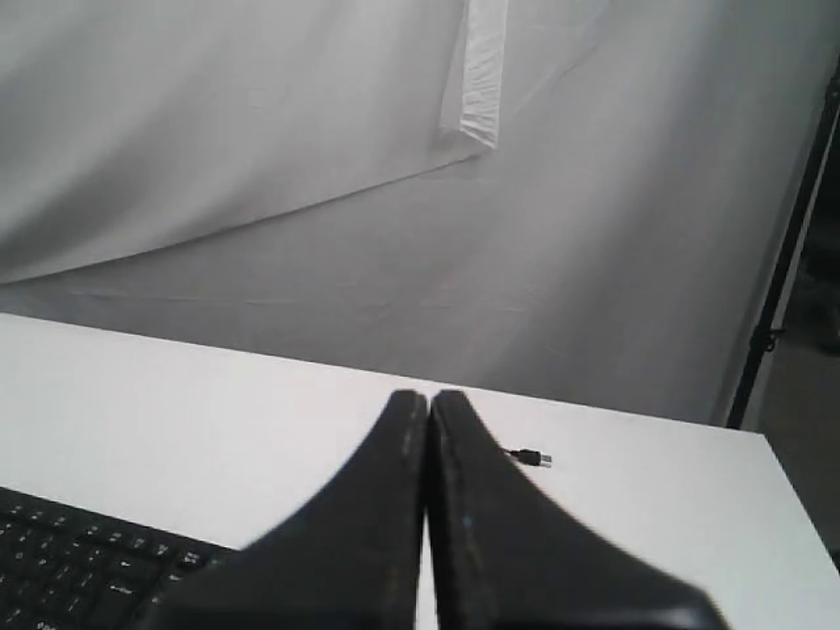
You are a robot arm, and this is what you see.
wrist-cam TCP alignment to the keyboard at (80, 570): left 23.0 centimeters, down 26.1 centimeters
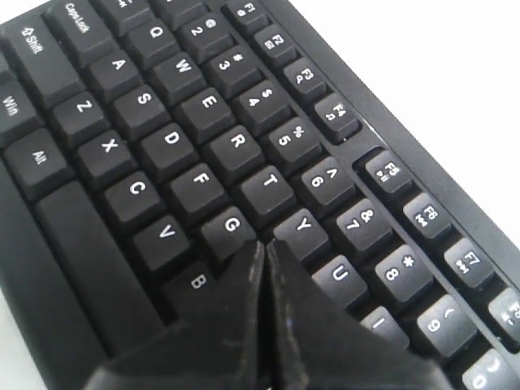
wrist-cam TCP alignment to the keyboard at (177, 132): left 3.0 centimeters, up 4.0 centimeters
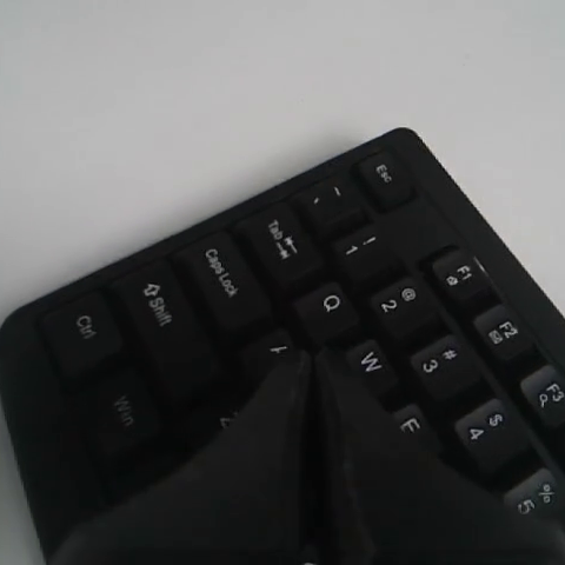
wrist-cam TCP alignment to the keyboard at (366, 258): right 1.7 centimeters, up 1.7 centimeters
